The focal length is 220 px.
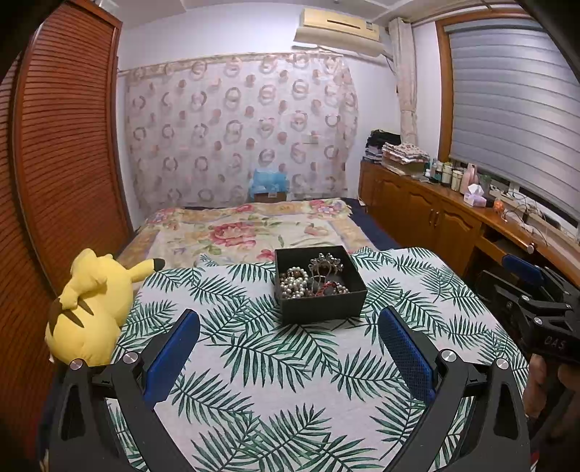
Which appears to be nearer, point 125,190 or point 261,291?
point 261,291

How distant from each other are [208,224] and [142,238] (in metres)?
0.418

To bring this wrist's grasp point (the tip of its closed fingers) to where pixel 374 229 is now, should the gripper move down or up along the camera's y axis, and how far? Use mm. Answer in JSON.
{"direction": "up", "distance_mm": 139}

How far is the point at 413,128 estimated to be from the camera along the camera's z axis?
168.1 cm

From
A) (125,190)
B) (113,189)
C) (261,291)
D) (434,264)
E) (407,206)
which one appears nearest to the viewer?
(261,291)

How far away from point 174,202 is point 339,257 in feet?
6.819

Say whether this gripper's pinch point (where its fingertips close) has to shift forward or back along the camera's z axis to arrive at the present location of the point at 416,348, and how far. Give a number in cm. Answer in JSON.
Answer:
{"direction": "back", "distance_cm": 5.8}

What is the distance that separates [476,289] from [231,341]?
1609 millimetres

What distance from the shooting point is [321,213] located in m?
1.443

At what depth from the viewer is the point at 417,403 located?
19.7 cm

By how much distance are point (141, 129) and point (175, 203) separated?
0.858m

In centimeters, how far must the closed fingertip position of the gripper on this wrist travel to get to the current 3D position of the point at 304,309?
18.5

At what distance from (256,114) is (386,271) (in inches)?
75.64

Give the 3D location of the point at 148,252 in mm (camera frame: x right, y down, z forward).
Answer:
(-674, 27, 908)

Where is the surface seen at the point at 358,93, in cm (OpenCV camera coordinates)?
(69.7, -155.9, 179.3)

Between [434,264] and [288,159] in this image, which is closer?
[434,264]

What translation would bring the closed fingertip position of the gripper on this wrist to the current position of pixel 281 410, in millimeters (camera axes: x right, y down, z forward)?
(-10, 154, 79)

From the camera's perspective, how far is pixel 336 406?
0.696ft

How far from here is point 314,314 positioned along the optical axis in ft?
1.042

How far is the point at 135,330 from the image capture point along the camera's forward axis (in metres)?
0.286

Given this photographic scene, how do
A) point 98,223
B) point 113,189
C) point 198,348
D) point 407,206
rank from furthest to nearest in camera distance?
point 407,206 → point 113,189 → point 98,223 → point 198,348

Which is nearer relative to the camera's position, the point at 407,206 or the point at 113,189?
the point at 113,189

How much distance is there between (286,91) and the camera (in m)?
1.712

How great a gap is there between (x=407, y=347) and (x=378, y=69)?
8.700 ft

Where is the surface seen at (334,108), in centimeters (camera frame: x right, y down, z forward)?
(43.3, -134.9, 184.2)

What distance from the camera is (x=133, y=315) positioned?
310mm

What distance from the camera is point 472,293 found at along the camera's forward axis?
353mm
